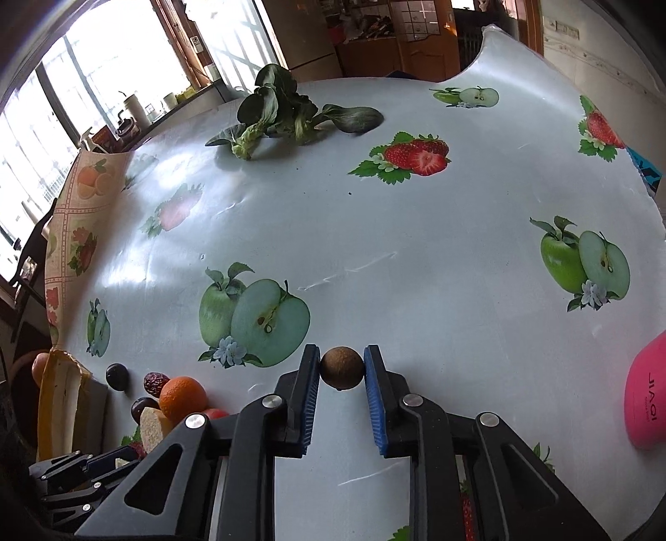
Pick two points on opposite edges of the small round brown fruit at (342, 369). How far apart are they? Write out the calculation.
Actual size ≈ 2.1 cm
Endpoints: (342, 346), (342, 390)
Apparent size = 390 − 346 = 44 px
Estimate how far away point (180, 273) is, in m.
0.20
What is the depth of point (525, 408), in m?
0.10
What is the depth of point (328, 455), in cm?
11.4
